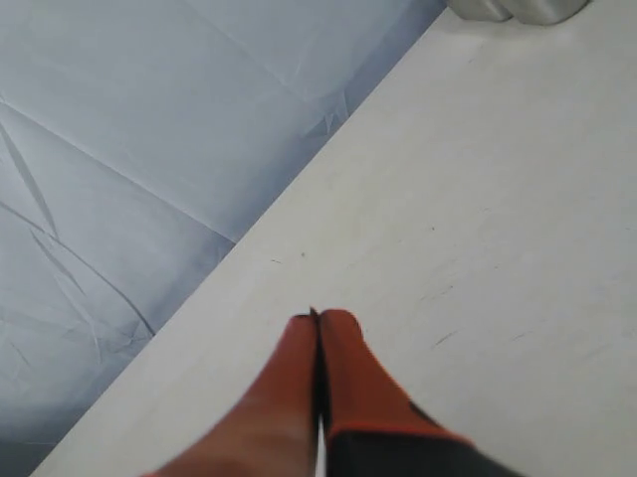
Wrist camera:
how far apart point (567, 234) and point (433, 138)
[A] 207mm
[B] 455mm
A
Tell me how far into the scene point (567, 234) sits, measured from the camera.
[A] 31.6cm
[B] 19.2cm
A
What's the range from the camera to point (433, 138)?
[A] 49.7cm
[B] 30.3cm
A
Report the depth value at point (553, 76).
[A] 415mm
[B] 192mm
A
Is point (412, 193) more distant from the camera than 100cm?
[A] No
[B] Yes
A
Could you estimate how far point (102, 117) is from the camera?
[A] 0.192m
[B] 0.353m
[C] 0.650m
C
